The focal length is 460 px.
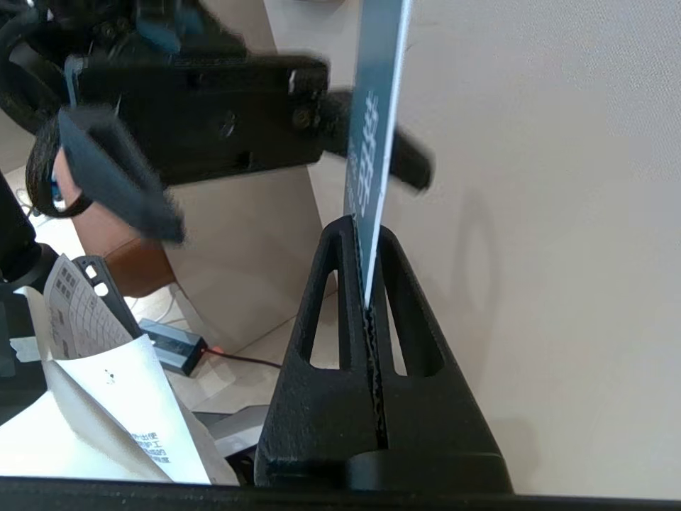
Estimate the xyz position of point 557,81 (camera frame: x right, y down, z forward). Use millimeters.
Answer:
(149, -119, 323)

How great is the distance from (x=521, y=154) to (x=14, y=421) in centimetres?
40.1

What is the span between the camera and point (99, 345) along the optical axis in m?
0.36

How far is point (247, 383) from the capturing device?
1083 millimetres

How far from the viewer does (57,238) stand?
149.6cm

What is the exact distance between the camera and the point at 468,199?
1.428ft

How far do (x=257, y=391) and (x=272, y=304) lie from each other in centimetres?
21.2

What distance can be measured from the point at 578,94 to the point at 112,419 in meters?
0.38

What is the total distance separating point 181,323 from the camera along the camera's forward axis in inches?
47.73

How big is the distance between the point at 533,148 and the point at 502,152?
2.7 centimetres

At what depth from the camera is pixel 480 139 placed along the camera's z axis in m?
0.39

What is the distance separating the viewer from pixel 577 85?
315 millimetres

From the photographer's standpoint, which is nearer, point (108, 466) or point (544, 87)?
point (108, 466)

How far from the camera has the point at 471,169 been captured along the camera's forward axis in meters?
0.42

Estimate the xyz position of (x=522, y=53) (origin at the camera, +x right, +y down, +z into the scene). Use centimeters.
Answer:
(12.6, -14.0, 32.5)

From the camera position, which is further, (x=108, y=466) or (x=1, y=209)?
(x=1, y=209)

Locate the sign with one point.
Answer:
(379, 107)

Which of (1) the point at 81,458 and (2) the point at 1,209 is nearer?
(1) the point at 81,458
